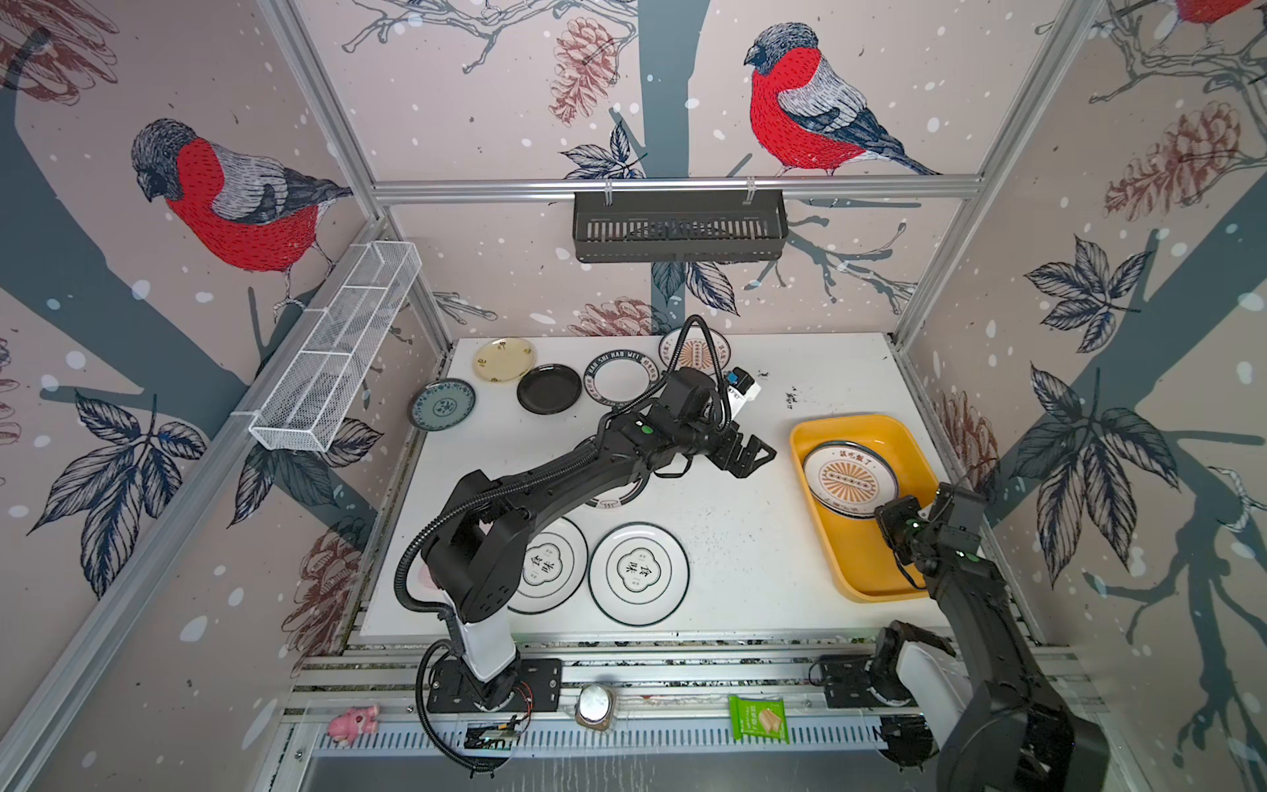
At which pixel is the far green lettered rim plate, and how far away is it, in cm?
(614, 377), 114.1 cm
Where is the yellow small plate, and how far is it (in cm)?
(497, 359), 118.6 cm
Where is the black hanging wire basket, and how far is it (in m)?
(607, 227), 0.955 m
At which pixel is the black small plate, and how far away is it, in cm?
(545, 389), 111.4 cm
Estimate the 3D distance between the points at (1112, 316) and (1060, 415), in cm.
17.4
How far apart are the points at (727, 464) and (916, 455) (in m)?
0.46
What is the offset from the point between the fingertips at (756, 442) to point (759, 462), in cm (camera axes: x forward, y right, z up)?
-5.9, -0.8, -2.3
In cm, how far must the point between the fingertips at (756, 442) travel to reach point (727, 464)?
11.0
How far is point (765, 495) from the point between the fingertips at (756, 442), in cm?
20.2
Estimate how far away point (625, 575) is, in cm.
85.2
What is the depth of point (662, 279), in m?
1.14
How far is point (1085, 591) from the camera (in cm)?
73.7
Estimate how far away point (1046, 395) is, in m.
0.80
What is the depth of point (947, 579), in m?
0.59
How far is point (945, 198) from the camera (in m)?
0.98
